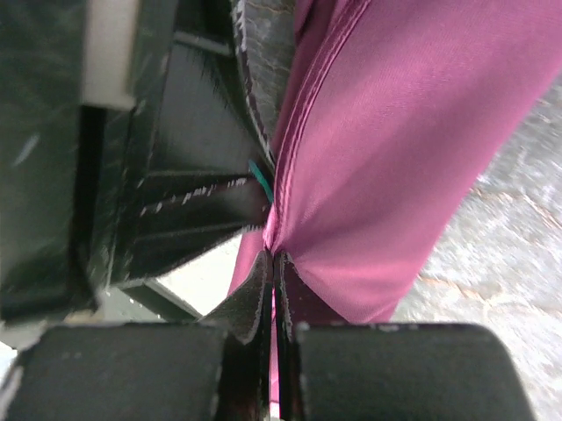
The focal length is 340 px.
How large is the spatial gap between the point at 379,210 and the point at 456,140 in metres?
0.040

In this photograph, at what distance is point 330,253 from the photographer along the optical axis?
0.502ft

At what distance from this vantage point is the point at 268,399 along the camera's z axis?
0.231 ft

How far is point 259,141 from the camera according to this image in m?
0.105

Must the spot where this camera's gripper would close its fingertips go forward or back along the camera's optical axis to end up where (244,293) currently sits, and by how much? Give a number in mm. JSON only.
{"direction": "back", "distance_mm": 52}

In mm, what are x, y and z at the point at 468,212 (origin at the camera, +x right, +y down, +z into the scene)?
(80, 1, 143)

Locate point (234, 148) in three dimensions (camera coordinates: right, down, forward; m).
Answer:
(-0.013, -0.019, 0.104)

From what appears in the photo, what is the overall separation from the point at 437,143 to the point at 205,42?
99mm

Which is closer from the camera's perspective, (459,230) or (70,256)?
(70,256)

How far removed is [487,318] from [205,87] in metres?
0.168

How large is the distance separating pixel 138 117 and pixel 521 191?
14.3cm

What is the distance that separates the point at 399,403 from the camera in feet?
0.096

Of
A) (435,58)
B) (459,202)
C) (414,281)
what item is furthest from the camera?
(414,281)

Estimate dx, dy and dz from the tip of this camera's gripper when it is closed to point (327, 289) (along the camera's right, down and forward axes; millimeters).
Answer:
(24, 16, 12)

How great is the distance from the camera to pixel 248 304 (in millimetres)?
89

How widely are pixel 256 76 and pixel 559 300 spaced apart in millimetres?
167

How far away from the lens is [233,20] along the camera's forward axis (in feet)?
0.230

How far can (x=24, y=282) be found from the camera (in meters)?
0.059

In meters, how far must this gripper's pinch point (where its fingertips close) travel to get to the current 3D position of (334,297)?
0.038

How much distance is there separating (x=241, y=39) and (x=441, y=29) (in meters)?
0.079

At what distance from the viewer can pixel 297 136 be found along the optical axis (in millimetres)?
132

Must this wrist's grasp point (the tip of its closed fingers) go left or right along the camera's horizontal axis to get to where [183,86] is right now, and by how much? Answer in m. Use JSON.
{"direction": "left", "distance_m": 0.020}

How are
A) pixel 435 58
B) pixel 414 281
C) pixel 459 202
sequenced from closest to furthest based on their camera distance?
pixel 435 58 < pixel 459 202 < pixel 414 281

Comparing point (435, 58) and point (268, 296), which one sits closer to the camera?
point (268, 296)

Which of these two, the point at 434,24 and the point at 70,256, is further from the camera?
the point at 434,24

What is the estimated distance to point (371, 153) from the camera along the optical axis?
0.453ft

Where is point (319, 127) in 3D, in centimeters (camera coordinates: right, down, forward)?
(1.5, -3.2, 13.2)
